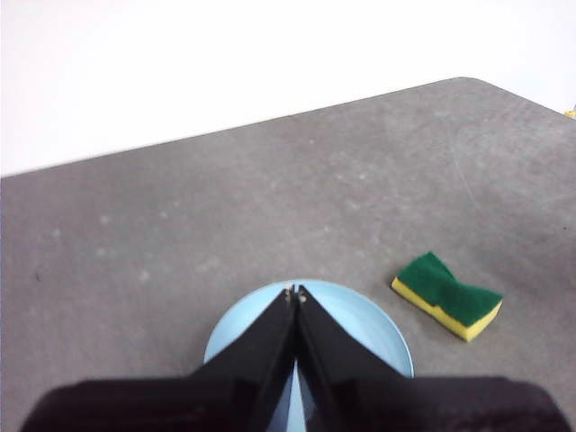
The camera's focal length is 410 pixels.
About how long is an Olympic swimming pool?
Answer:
An Olympic swimming pool is 50 metres long.
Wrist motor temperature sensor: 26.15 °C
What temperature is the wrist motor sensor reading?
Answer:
The wrist motor sensor is reading 26.15 °C.
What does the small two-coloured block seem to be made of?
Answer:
It seems to be made of soft sponge foam with a scouring layer on top.
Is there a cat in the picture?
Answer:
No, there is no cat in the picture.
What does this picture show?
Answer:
It shows a dark gripper over a light blue plate on a grey surface, with a green and yellow sponge to the right of the plate.
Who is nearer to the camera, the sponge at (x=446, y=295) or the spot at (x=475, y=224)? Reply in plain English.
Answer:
Between the spot at (x=475, y=224) and the sponge at (x=446, y=295), the nearer to the camera turns out to be the sponge at (x=446, y=295).
